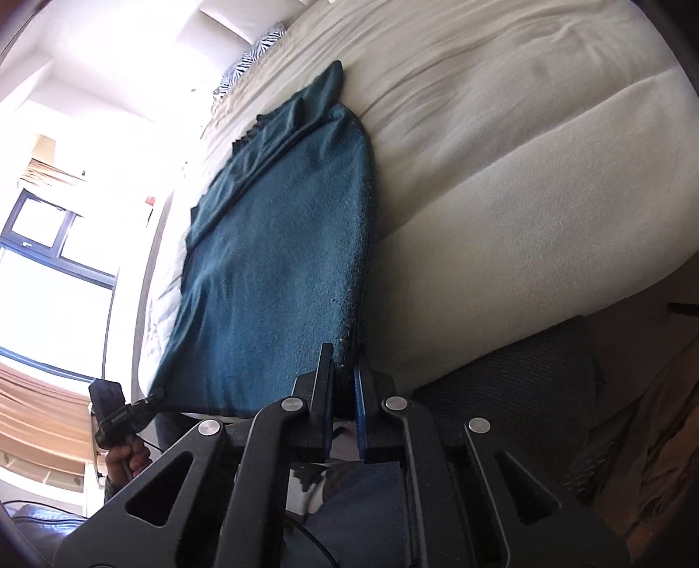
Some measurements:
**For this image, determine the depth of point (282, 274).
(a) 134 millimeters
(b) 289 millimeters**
b

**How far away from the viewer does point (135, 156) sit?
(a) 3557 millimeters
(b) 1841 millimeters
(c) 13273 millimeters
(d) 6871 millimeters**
b

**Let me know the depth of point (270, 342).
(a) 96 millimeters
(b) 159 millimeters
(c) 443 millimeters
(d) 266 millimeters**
d

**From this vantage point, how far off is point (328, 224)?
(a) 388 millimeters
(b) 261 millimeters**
b

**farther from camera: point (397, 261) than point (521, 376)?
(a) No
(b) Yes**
b

